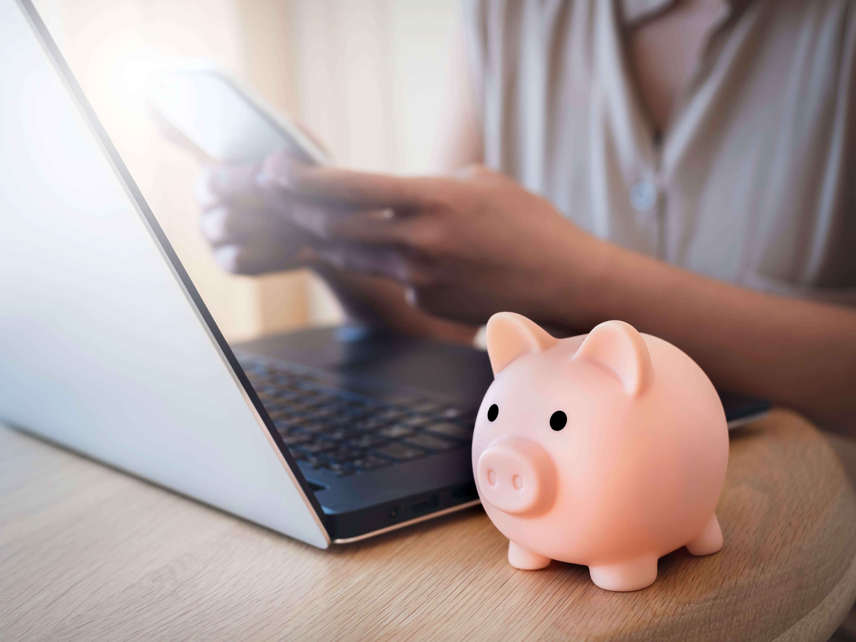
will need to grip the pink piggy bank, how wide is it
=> About 91 millimetres, judging by the image.
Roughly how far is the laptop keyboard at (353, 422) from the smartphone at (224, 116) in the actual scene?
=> ~181 millimetres
